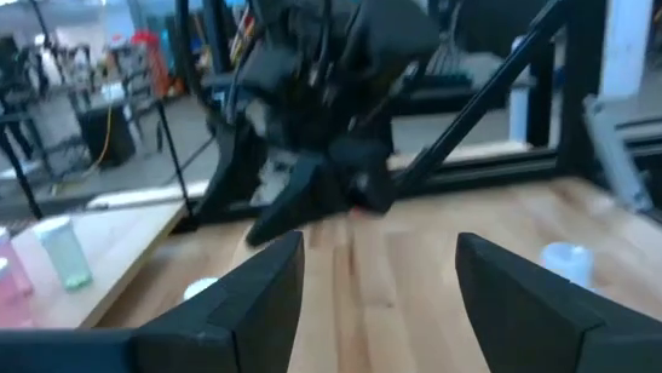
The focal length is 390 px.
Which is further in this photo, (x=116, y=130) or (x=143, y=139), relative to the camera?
(x=143, y=139)

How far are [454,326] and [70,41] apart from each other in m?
4.82

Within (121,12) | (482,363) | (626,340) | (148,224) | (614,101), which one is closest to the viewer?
(626,340)

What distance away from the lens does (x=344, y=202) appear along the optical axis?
302 mm

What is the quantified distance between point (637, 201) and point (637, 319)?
0.47m

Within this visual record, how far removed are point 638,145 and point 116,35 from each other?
186.14 inches

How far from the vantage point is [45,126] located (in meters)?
3.61

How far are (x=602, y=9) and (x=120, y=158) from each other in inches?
155.55

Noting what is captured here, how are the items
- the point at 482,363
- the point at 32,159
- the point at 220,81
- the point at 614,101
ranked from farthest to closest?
the point at 32,159 → the point at 614,101 → the point at 220,81 → the point at 482,363

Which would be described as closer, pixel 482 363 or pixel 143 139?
pixel 482 363

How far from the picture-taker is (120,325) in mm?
375

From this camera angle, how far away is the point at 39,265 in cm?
40.9

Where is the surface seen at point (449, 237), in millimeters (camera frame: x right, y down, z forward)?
(131, 57, 428)

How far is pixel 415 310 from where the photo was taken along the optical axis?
0.33m

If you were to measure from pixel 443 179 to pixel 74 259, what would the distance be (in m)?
0.42

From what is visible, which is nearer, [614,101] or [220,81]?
[220,81]

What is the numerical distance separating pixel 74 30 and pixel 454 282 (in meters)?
4.82

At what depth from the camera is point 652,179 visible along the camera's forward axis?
1.668ft

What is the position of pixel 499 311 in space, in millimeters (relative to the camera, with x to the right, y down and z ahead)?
(36, 26, 81)

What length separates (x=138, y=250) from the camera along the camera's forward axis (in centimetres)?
41.2

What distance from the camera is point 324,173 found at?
283 millimetres

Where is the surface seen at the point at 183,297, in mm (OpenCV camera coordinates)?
(-148, 111, 401)

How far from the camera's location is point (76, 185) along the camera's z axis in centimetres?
339.5
